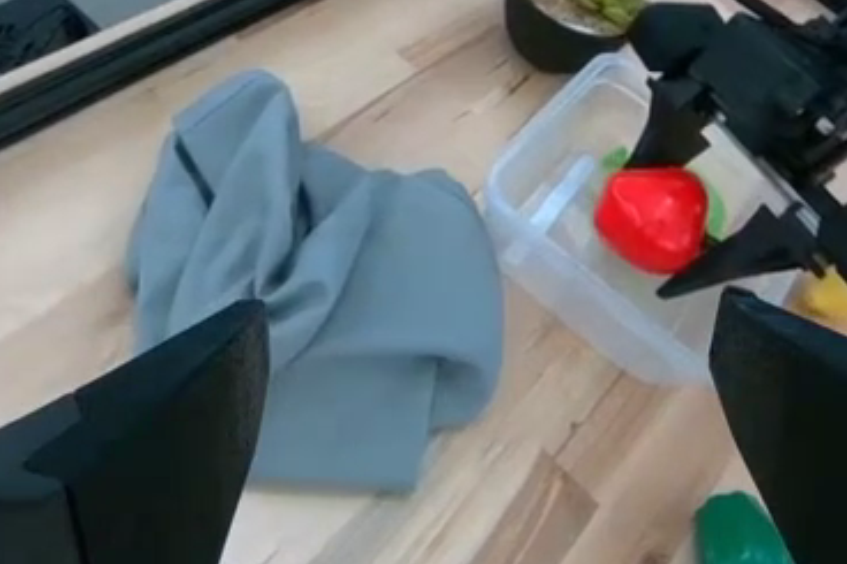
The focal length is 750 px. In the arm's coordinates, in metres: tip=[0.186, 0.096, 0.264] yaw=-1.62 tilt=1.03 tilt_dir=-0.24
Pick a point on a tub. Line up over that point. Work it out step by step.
Tub: pixel (560, 215)
Where the gripper would land: below the image
Offset right in the image ~ 0.165 m
Offset up in the image ~ 0.235 m
Image right, in the arm's axes = (cos(yaw), sin(yaw)) = (cos(-1.62), sin(-1.62)) = (-0.049, -0.999)
Image up, in the arm's axes = (-sin(yaw), cos(yaw)) = (0.999, -0.049)
Move = offset right * image right + offset up * image up = 0.165 * (-0.049, -0.999) + 0.235 * (0.999, -0.049) = (0.227, -0.176) m
New position = tip + move = (0.186, 0.096) + (0.227, -0.176) = (0.413, -0.080) m
Length of the move = sqrt(0.227**2 + (-0.176)**2) = 0.287 m
Lined up before moving (within 0.02 m)? 0.287 >= 0.02, so no
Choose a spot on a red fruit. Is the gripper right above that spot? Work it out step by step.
Red fruit: pixel (652, 219)
Where the gripper would land: below the image
Offset right in the image ~ 0.172 m
Offset up in the image ~ 0.177 m
Image right, in the arm's axes = (cos(yaw), sin(yaw)) = (cos(-1.62), sin(-1.62)) = (-0.049, -0.999)
Image up, in the arm's axes = (-sin(yaw), cos(yaw)) = (0.999, -0.049)
Move = offset right * image right + offset up * image up = 0.172 * (-0.049, -0.999) + 0.177 * (0.999, -0.049) = (0.168, -0.181) m
New position = tip + move = (0.186, 0.096) + (0.168, -0.181) = (0.354, -0.085) m
Length of the move = sqrt(0.168**2 + (-0.181)**2) = 0.247 m
Lined up (within 0.02 m)? 0.247 >= 0.02, so no
